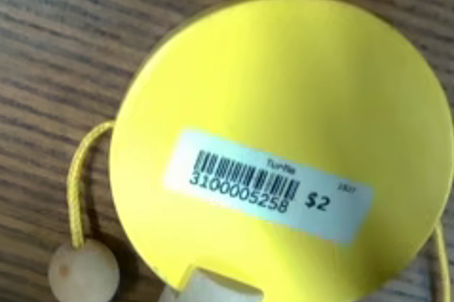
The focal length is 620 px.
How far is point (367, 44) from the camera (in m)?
0.084
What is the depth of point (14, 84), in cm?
9.8
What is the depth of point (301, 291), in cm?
9.5
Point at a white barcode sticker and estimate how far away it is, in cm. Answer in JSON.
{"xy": [228, 173], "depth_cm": 9.0}
